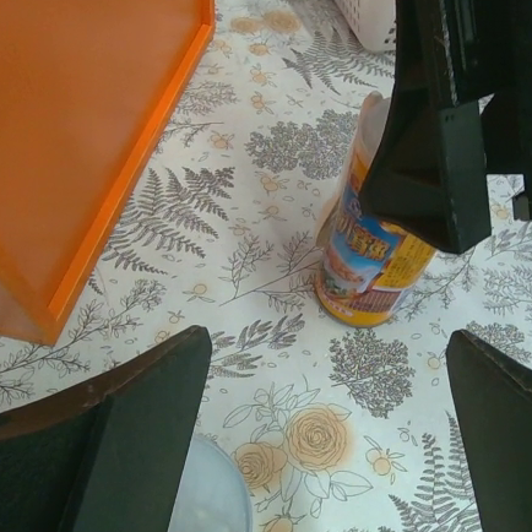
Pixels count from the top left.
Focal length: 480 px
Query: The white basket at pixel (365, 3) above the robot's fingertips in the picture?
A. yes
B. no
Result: A. yes
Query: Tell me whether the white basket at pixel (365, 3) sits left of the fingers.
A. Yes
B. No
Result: B. No
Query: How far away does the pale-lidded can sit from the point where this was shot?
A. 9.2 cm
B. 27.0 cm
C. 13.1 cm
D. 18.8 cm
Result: B. 27.0 cm
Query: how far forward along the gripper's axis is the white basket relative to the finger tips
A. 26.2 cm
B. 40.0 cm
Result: B. 40.0 cm
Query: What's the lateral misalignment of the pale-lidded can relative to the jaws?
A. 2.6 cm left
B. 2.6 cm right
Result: B. 2.6 cm right
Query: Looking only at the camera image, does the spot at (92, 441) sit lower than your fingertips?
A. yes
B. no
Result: A. yes
